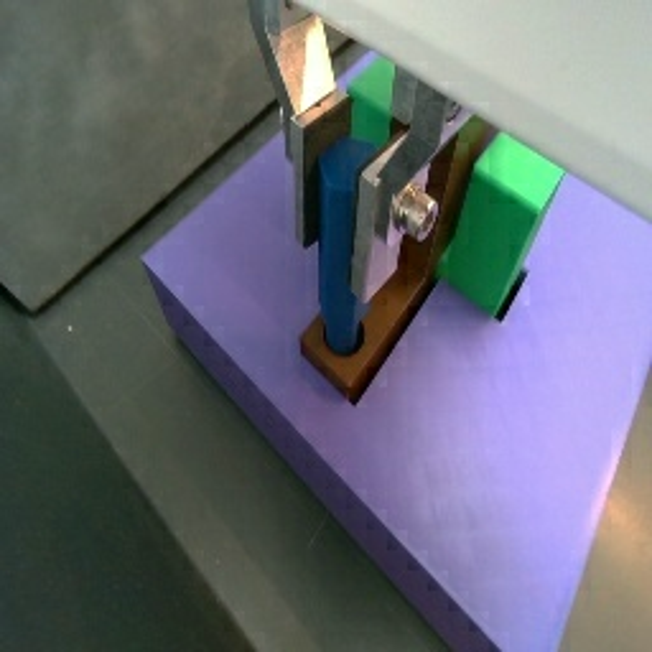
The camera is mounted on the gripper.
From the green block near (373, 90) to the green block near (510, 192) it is 2.9 inches.
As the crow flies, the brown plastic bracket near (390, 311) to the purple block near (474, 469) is 2.5 inches.
